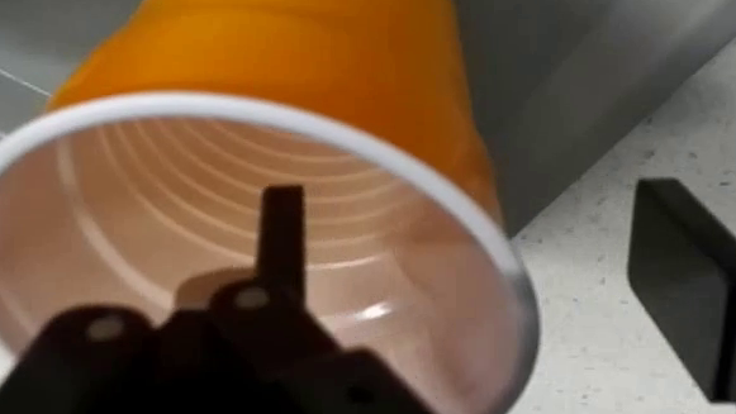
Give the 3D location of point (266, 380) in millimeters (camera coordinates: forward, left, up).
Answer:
(102, 11, -19)

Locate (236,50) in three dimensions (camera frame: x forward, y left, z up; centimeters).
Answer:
(12.6, 1.8, 2.2)

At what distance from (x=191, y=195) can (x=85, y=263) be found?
3.1 centimetres

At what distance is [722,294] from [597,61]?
11.8 cm

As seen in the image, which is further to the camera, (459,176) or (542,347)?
(542,347)

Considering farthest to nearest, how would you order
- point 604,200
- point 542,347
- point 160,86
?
1. point 542,347
2. point 604,200
3. point 160,86

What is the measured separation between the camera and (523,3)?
9.26 inches

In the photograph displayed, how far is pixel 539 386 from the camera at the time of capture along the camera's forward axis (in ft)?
1.161

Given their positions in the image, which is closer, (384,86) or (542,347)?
(384,86)

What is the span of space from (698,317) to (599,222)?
5.92 inches

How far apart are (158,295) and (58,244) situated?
24 millimetres

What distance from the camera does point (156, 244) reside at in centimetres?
18.7

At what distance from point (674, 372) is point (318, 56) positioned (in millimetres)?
252

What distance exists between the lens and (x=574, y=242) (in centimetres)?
29.8

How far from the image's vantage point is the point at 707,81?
250 millimetres

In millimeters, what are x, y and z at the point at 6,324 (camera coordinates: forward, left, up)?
(156, 62, -20)

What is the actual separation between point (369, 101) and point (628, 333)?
0.229 metres

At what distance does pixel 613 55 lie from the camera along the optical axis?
0.772ft

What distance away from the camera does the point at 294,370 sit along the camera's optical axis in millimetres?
98

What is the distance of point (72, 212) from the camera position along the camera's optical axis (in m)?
0.172

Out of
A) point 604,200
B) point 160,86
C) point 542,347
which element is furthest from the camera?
point 542,347

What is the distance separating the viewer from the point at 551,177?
25.4 centimetres
